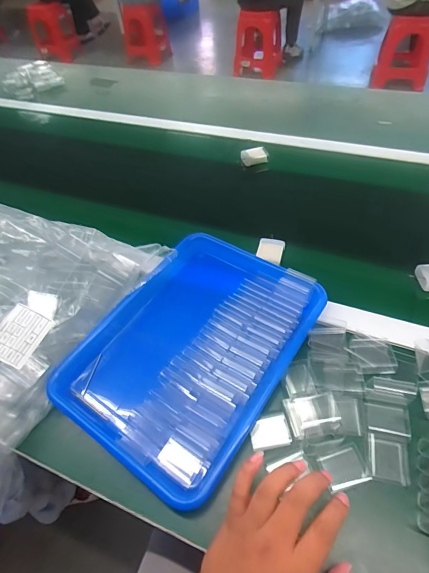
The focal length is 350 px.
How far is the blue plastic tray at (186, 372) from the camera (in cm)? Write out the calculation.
Edge pixels: (300, 273), (128, 470)
True size ≈ 35.1 cm
Apparent size = √((300 − 128)² + (470 − 273)²) = 262 px
Depth = focal length × true size ÷ apparent size = 350 × 35.1 ÷ 262 = 46.9 cm
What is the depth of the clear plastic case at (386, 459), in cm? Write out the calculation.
Edge pixels: (369, 433), (409, 485)
True size ≈ 7.0 cm
Apparent size = √((409 − 369)² + (485 − 433)²) = 66 px
Depth = focal length × true size ÷ apparent size = 350 × 7.0 ÷ 66 = 37.1 cm
